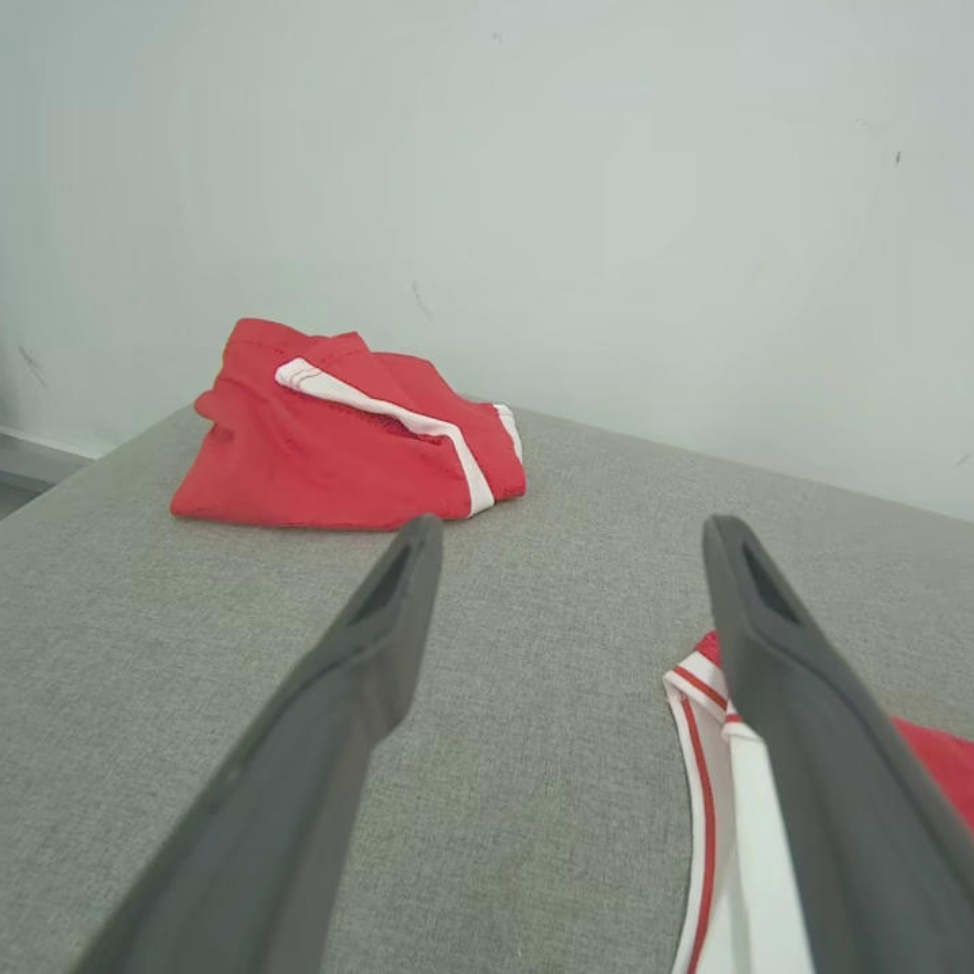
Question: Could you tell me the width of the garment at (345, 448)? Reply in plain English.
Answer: roughly 170 mm

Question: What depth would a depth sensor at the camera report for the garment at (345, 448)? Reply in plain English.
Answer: Estimated at 340 mm.

